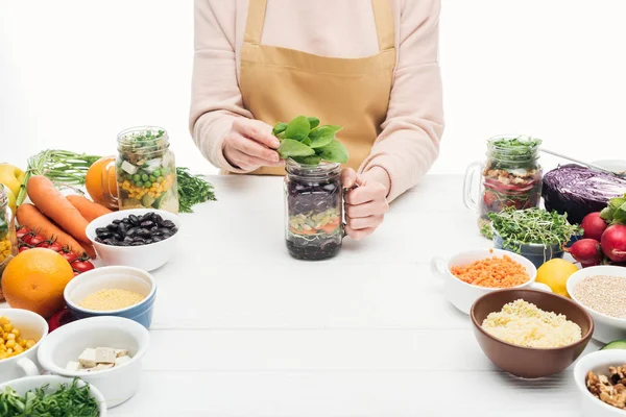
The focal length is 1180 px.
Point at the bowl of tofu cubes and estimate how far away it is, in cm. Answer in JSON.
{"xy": [98, 354], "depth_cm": 128.1}
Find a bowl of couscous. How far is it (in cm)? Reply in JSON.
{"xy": [530, 330], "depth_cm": 130.9}
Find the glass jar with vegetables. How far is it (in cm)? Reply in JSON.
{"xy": [312, 187], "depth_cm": 153.6}
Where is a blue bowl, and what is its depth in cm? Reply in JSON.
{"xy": [111, 283], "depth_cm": 145.2}
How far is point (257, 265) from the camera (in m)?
1.572
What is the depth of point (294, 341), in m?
1.381
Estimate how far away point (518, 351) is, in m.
1.278
